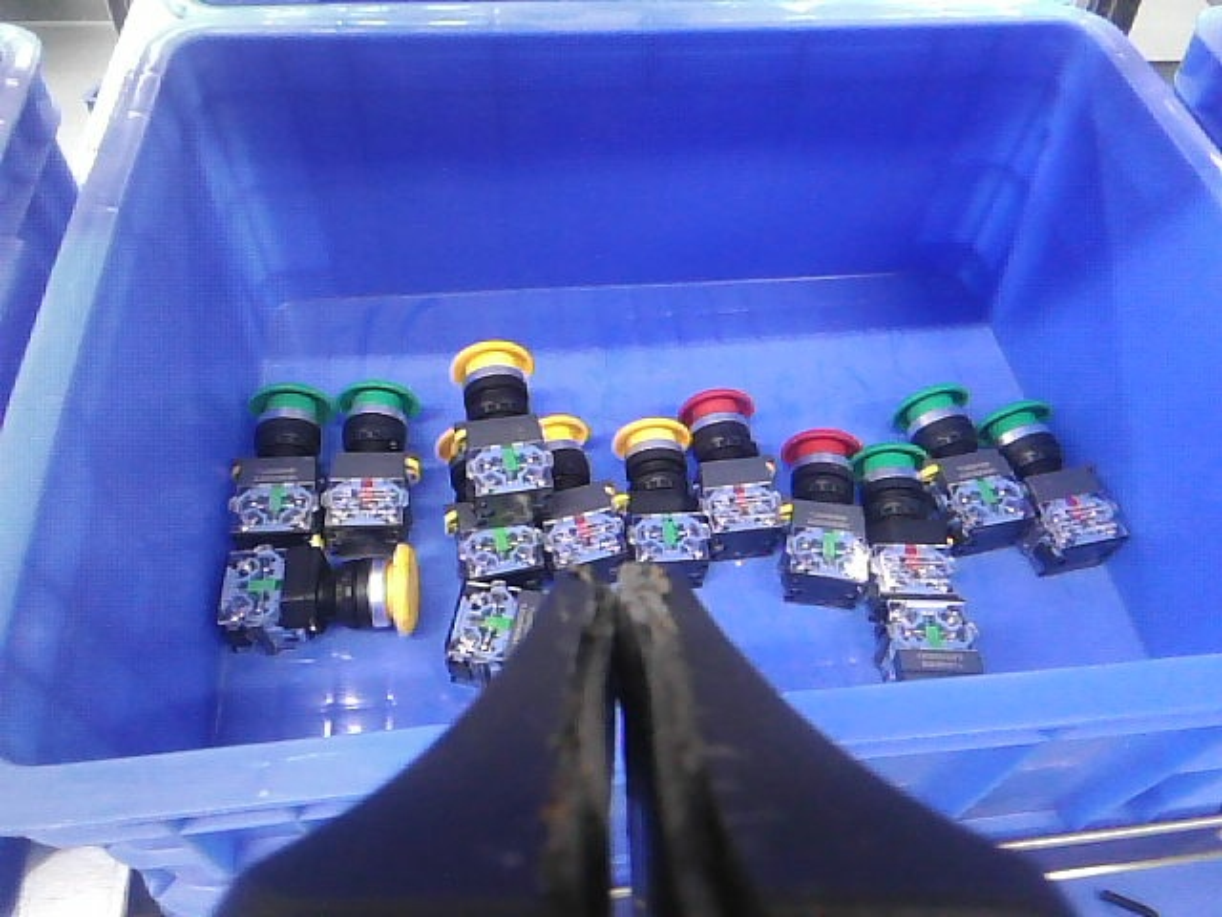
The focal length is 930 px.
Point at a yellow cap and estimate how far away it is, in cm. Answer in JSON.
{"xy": [485, 354], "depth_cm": 42.4}
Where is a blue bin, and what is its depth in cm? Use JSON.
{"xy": [825, 209], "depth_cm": 50.7}
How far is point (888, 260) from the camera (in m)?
0.544
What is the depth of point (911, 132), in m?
0.474
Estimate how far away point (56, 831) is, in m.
0.210
